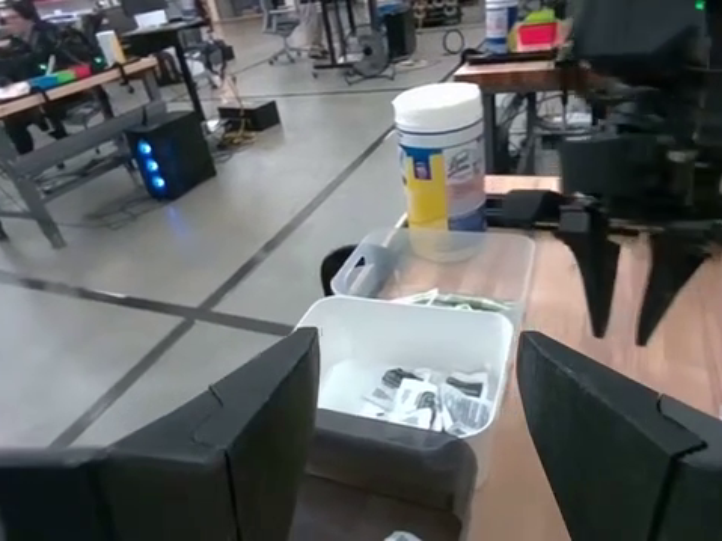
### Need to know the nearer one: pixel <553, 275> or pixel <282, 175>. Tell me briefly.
Of pixel <553, 275> and pixel <282, 175>, the camera is closer to pixel <553, 275>.

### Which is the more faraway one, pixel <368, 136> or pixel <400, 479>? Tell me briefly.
Seen from the camera, of pixel <368, 136> and pixel <400, 479> the further one is pixel <368, 136>.

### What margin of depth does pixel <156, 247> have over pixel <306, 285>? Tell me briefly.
The front-to-back separation from pixel <306, 285> back to pixel <156, 247> is 0.61 metres.

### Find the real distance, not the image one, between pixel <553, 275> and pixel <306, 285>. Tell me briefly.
From pixel <553, 275> to pixel <306, 285> it is 1.69 metres.

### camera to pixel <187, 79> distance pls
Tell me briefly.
From the lens, pixel <187, 79> is about 3.91 metres away.

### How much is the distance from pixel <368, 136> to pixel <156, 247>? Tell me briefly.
As the crow flies, pixel <368, 136> to pixel <156, 247> is 1.81 metres.

